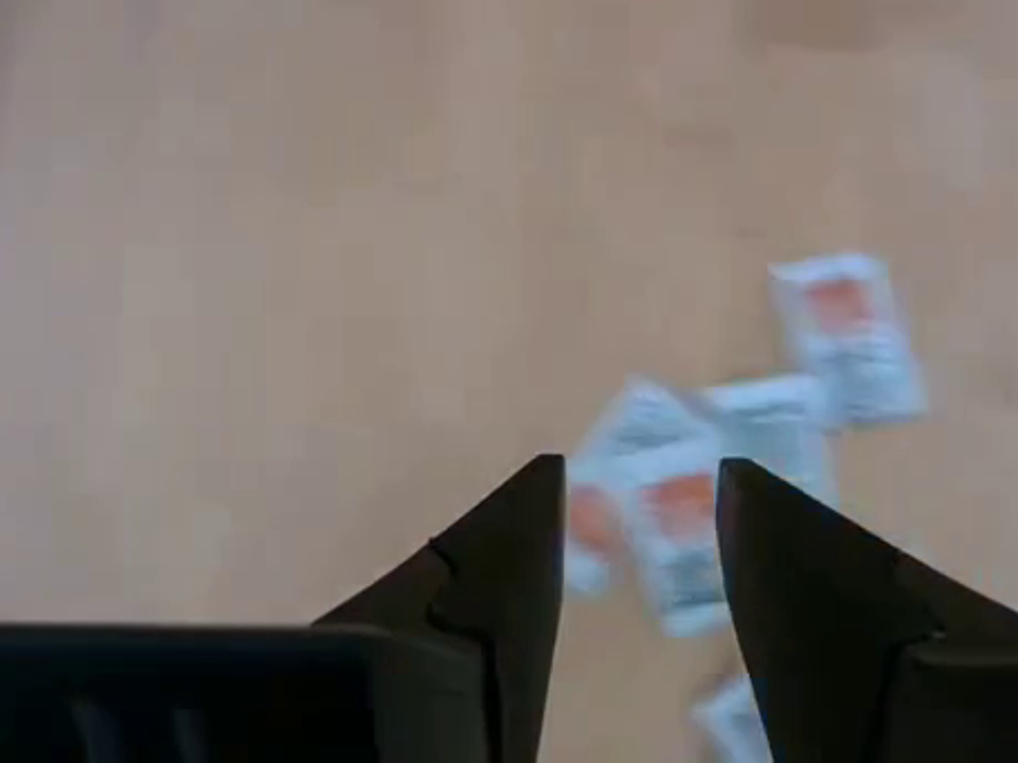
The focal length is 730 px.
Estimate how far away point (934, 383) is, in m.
0.23
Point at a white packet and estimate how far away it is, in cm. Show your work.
Position in the image: (833, 294)
Endpoints: (820, 258), (875, 421)
Apparent size = √((875 - 820)² + (421 - 258)²) = 172 px
Actual size ≈ 5.4 cm
Distance = focal length × actual size / apparent size = 730 × 5.4 / 172 = 22.9 cm
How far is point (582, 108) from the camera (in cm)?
23.6
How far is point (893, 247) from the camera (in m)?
0.23
